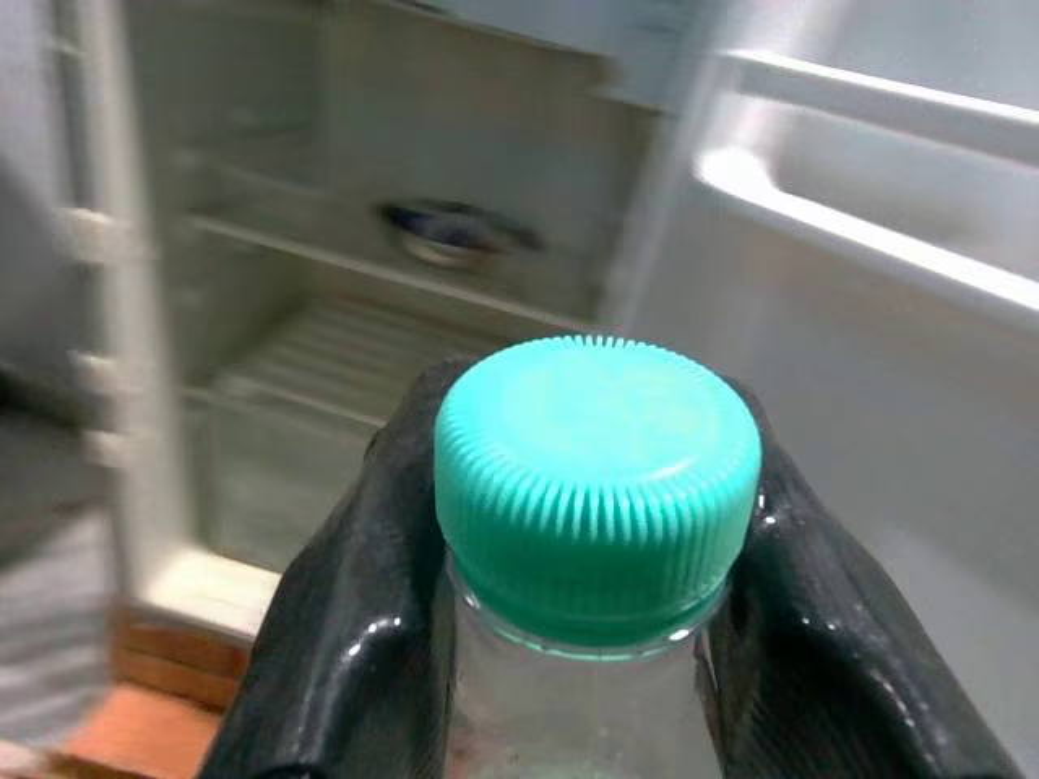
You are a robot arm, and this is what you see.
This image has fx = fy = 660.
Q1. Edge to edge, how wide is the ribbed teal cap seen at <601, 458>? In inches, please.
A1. Roughly 1.2 inches.

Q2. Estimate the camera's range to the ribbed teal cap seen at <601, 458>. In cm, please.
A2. Roughly 5.9 centimetres.

